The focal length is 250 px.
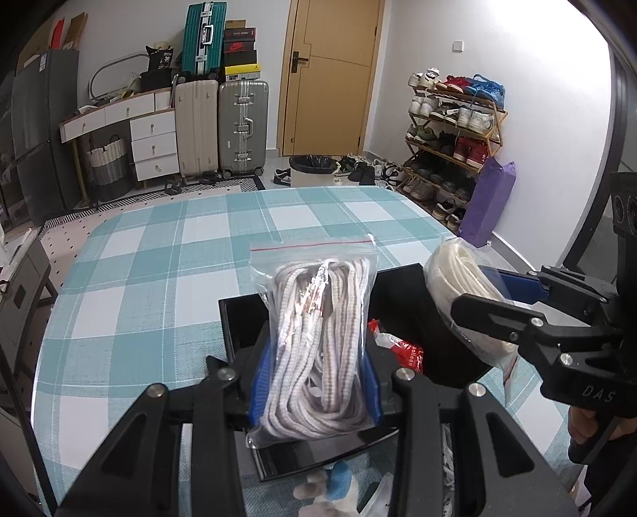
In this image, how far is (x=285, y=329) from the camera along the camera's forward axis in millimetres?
105

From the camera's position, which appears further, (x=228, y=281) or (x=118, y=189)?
(x=118, y=189)

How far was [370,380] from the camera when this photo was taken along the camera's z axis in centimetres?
8.2

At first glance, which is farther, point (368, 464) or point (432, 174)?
point (432, 174)

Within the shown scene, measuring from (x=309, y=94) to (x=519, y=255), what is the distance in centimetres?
212.9

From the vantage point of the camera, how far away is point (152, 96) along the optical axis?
104.3 centimetres

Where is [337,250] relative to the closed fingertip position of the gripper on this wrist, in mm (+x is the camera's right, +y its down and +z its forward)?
(11, -42, 4)

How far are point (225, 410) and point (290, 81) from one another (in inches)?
92.69

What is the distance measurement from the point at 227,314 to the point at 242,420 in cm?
10.3

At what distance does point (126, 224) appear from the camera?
0.342 m

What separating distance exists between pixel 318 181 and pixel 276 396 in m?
1.154

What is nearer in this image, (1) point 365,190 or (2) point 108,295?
(2) point 108,295

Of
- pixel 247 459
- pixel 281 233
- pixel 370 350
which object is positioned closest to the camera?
pixel 370 350

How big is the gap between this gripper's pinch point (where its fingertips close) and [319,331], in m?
0.025

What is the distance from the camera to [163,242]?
314 mm

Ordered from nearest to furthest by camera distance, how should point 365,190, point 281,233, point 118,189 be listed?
point 281,233
point 365,190
point 118,189

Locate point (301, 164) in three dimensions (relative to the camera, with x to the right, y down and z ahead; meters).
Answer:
(-0.081, -0.513, 1.172)

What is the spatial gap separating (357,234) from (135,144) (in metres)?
1.744

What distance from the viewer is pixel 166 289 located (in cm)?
24.8

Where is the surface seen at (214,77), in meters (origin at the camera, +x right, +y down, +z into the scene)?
(-0.699, -1.274, 1.192)

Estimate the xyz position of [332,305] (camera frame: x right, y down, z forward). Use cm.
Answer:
(0.7, 1.9, 11.2)

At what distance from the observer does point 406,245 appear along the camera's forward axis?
0.378 metres

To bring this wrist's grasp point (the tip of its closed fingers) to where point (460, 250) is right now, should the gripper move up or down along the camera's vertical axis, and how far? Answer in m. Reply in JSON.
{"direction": "up", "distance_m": 0.043}

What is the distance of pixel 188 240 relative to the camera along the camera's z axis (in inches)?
12.83

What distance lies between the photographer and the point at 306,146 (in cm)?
221.0

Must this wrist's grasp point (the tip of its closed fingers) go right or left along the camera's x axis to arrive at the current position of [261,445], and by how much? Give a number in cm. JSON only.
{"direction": "left", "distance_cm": 2.5}

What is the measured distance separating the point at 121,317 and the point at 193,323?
0.312 feet
